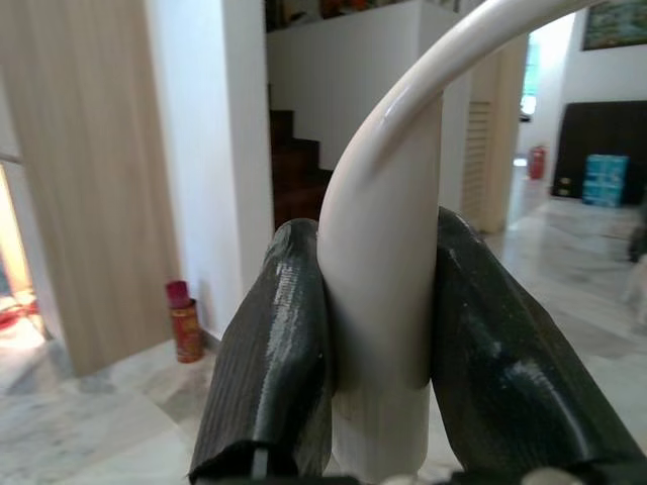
The distance from the camera to the surface at <340, 230> is 64 mm.
The camera is separated from the surface at <414, 266> by 65 mm.
From the look of it, the surface at <373, 354> is 70 mm from the camera.
Along the camera's viewing axis, the surface at <433, 263> is 67 mm out.
Measured from the camera, the surface at <354, 397> is 76 mm away.
Between the surface at <413, 450> and the surface at <357, 281>, the nearer to the camera turns out to be the surface at <357, 281>.
